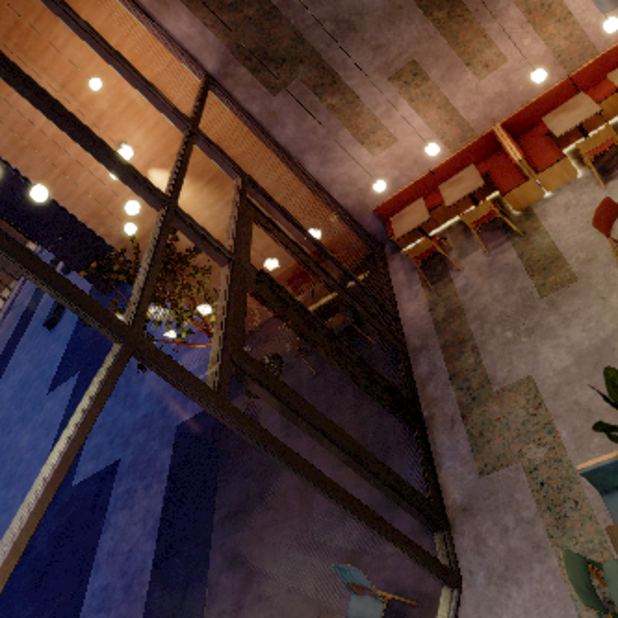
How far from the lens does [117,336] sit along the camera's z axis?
462 cm

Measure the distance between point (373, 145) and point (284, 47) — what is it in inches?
91.1

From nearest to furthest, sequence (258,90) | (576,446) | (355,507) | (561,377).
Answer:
(355,507), (576,446), (561,377), (258,90)

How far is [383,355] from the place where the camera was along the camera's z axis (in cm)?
992

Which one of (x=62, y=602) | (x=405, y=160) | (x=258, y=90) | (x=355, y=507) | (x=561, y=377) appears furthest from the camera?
(x=62, y=602)

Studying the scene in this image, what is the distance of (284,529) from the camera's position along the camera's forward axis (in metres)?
9.18

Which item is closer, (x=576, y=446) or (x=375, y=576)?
(x=576, y=446)

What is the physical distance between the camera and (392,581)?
769cm

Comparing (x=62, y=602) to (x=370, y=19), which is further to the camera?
(x=62, y=602)

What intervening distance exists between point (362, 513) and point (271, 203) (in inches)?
166

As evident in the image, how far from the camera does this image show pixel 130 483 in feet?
44.0

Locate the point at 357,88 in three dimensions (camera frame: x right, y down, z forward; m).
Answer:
(0.76, -3.60, 9.48)

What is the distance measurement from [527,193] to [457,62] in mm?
2281

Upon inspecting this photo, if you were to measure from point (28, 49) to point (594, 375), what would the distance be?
919 cm

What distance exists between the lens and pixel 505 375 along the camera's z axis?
828 centimetres

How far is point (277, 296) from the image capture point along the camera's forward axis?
7.15 meters

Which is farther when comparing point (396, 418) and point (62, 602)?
point (62, 602)

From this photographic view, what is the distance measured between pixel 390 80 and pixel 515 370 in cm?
467

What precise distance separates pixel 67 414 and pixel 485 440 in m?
14.1

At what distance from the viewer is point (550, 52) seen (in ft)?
30.5

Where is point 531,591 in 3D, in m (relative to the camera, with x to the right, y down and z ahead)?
(2.03, 2.62, 6.72)

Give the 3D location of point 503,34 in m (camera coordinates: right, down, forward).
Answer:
(2.88, -4.17, 9.05)

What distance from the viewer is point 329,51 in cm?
903
